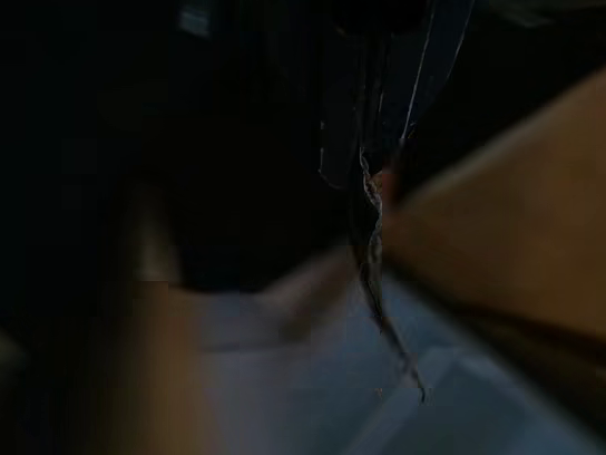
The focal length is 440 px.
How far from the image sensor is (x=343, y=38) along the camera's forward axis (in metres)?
0.069

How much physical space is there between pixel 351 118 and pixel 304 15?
0.020m

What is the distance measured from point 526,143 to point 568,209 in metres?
0.191

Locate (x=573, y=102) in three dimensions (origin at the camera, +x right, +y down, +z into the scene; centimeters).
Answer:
(52.6, -24.4, 85.2)

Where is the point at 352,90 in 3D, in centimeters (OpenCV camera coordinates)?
(0.9, -2.3, 7.6)

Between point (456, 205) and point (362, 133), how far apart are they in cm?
82.1

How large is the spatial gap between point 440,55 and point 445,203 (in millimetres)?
815

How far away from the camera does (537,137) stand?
85.9 centimetres

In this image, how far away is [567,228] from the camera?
0.940 metres

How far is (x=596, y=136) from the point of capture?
88.7cm

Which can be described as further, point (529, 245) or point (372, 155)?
point (529, 245)

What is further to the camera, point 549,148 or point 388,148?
point 549,148

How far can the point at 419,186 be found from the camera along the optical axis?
0.824 meters

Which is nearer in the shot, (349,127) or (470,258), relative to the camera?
(349,127)

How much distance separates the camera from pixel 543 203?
90.4cm

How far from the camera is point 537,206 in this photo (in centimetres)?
90.2

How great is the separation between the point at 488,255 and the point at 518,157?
0.675 ft

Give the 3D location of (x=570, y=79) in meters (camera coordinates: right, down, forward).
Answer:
(0.511, -0.282, 0.835)

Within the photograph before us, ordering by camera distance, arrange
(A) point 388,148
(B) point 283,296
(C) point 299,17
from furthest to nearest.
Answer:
1. (B) point 283,296
2. (A) point 388,148
3. (C) point 299,17

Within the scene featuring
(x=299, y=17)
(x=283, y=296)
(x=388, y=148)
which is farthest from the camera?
(x=283, y=296)

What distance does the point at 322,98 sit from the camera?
7.8 centimetres

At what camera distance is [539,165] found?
0.874 metres

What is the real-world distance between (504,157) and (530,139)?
0.214 ft
